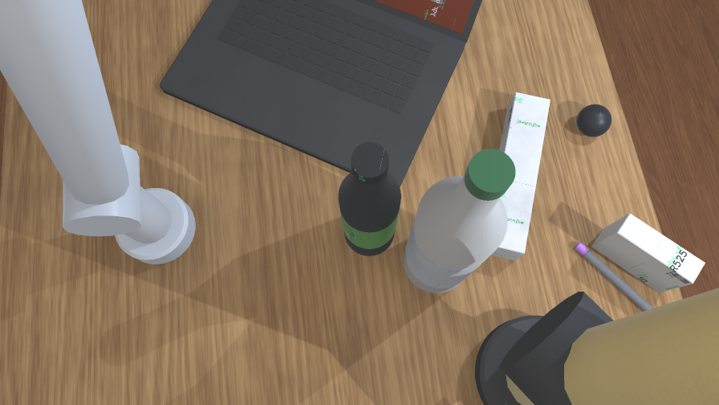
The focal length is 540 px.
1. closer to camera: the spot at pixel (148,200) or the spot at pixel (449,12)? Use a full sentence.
In this photo, of the spot at pixel (148,200) and the spot at pixel (449,12), the one closer to the camera is the spot at pixel (148,200).
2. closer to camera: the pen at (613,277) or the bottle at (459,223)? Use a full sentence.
In this photo, of the pen at (613,277) and the bottle at (459,223), the one closer to the camera is the bottle.
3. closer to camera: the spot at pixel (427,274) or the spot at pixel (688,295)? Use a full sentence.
In this photo, of the spot at pixel (427,274) and the spot at pixel (688,295), the one closer to the camera is the spot at pixel (427,274).
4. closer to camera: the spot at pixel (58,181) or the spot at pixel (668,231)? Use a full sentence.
In this photo, of the spot at pixel (58,181) and the spot at pixel (668,231), the one closer to the camera is the spot at pixel (58,181).
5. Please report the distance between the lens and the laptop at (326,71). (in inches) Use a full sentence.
Along the camera's viewing axis, the laptop at (326,71) is 27.4 inches out.
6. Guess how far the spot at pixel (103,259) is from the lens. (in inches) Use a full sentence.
The z-distance from the camera to the spot at pixel (103,259) is 25.2 inches.
